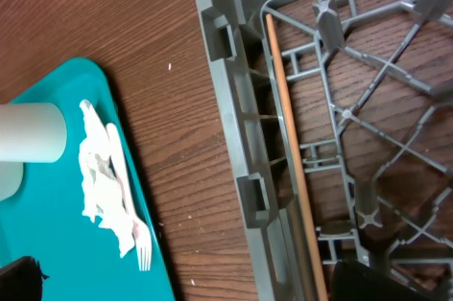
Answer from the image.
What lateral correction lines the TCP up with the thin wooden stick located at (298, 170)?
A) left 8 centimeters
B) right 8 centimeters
B)
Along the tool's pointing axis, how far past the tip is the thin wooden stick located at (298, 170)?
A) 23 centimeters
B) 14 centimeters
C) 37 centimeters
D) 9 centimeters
B)
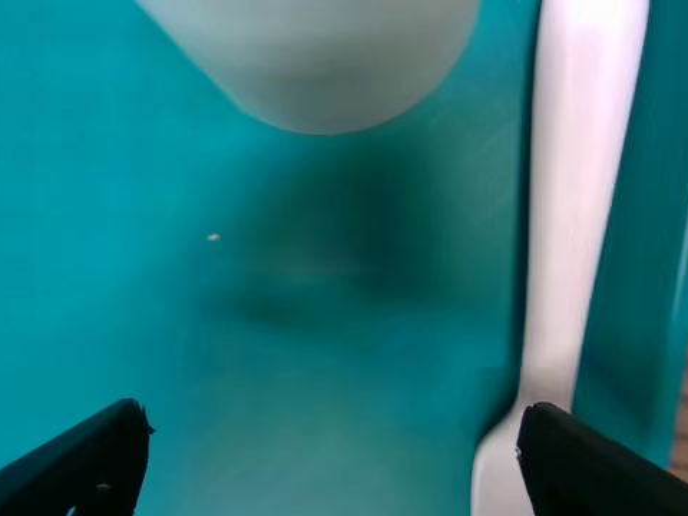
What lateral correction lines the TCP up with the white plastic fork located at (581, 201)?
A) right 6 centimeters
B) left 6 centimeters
A)
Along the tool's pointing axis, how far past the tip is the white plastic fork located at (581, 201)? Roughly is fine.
3 centimeters
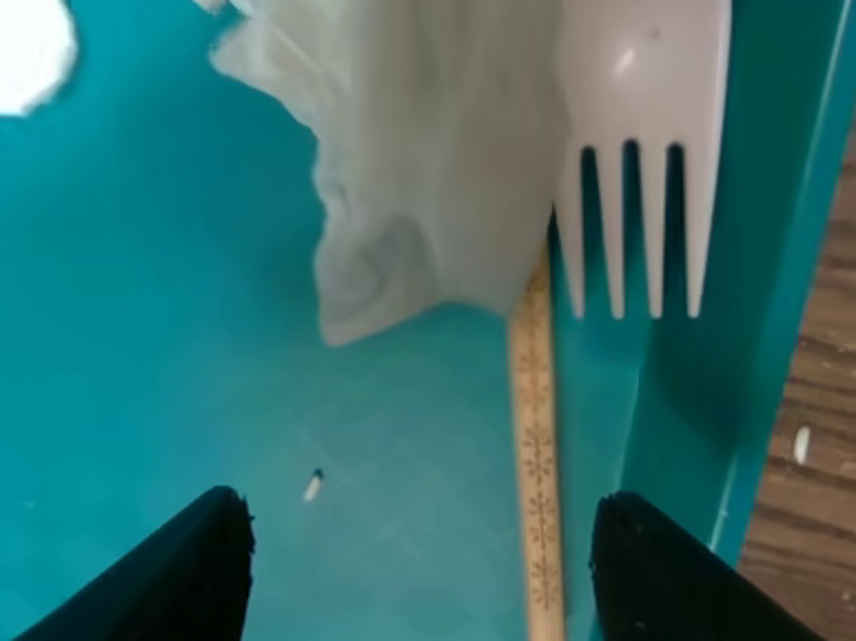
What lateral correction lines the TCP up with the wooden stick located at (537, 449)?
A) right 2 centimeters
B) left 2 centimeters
A)
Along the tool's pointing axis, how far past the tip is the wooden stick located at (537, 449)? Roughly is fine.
3 centimeters
